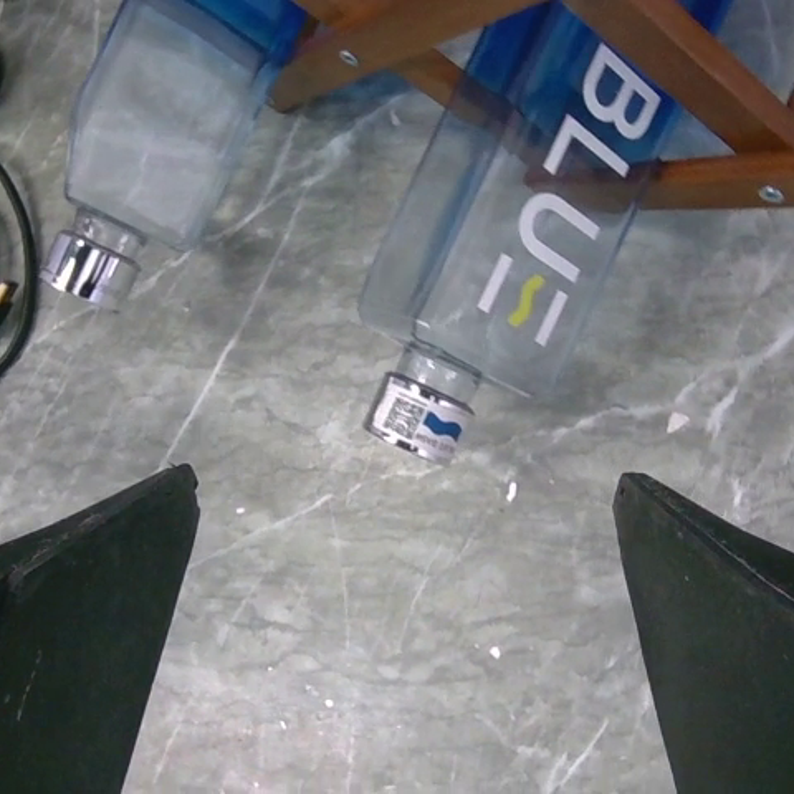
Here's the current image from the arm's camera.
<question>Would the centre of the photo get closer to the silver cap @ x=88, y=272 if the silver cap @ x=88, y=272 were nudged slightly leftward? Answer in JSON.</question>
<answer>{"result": "no"}</answer>
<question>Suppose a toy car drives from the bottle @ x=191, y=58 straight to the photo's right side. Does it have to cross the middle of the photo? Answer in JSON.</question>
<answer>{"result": "yes"}</answer>
